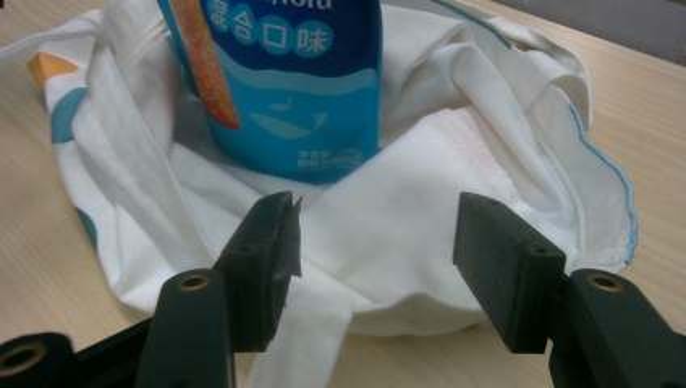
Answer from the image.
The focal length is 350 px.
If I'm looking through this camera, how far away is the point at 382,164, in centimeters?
About 17 cm

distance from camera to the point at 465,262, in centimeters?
About 10 cm

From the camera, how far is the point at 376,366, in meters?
About 0.16 m

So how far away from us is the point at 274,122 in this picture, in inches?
About 7 in

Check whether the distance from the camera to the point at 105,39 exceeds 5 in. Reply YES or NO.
YES

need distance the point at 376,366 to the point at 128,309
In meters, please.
About 0.12 m

